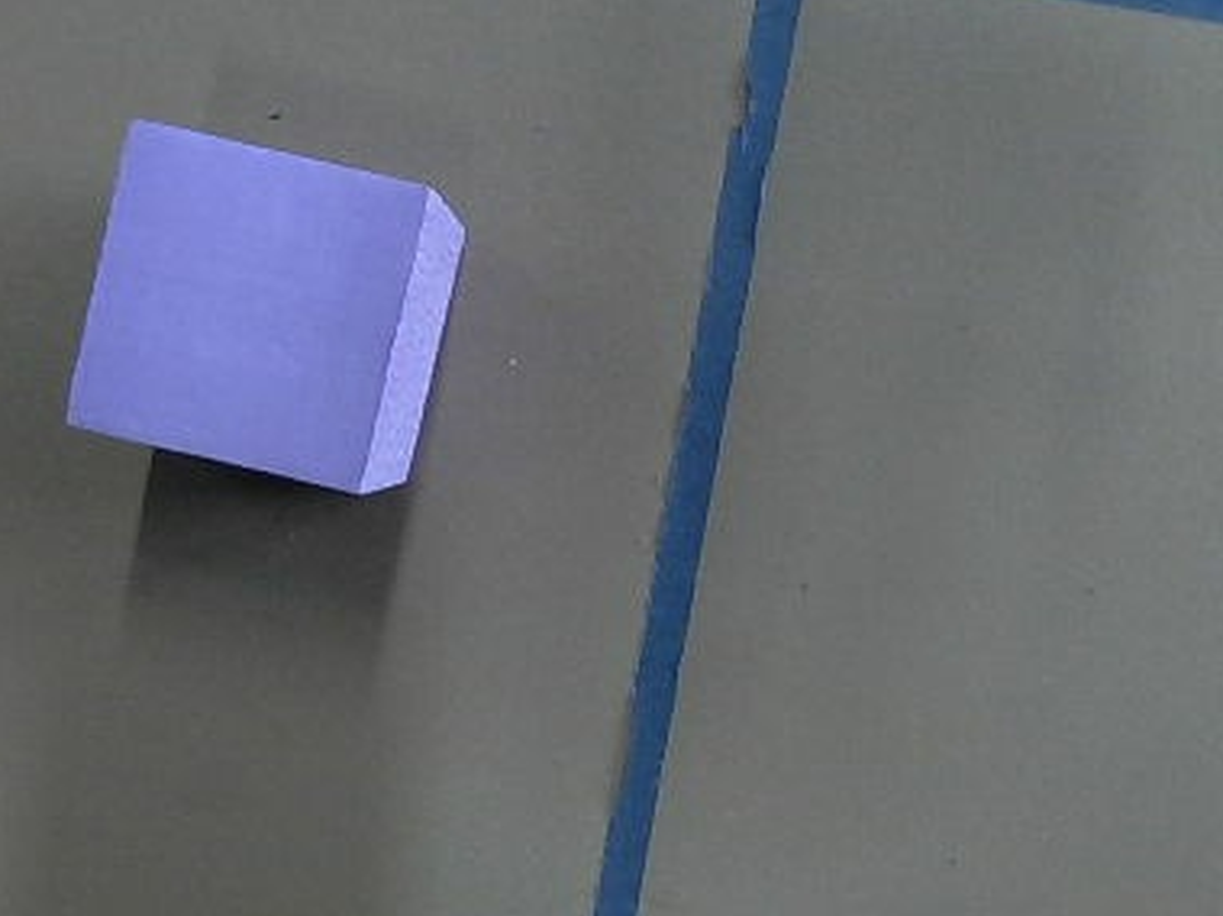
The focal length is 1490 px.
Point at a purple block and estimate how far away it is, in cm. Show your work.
Pixel: (269, 311)
Edge pixels: (231, 464), (302, 159)
Size in pixels = sqrt((302 - 231)**2 + (464 - 159)**2) = 313 px
Actual size ~ 5.9 cm
Distance from the camera = focal length * actual size / size in pixels = 1490 * 5.9 / 313 = 28.1 cm
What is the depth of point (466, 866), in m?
0.349
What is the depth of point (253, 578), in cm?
34.8
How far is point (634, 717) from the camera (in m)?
0.346
